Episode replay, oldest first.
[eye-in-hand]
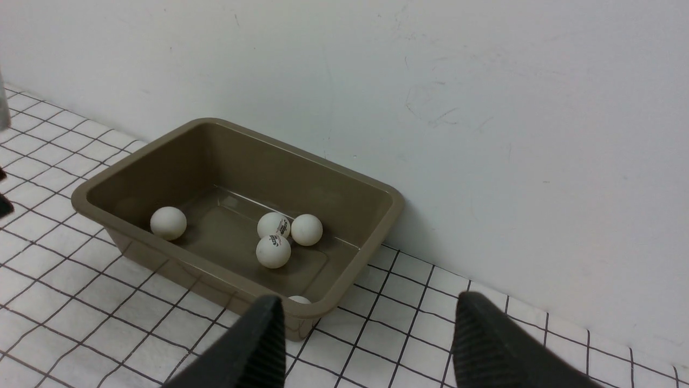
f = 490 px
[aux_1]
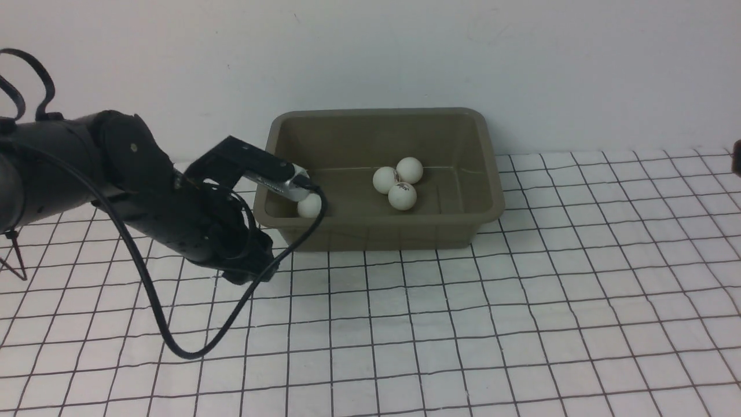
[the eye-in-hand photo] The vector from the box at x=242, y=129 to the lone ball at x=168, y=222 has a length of 15 centimetres.
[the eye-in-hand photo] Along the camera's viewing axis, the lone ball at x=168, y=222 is 57 centimetres out.
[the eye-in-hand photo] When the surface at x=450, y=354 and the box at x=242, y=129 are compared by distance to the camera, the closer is the surface at x=450, y=354.
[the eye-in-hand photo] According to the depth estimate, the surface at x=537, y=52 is 44 centimetres from the camera.
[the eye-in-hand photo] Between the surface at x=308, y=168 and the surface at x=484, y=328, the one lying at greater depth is the surface at x=308, y=168.
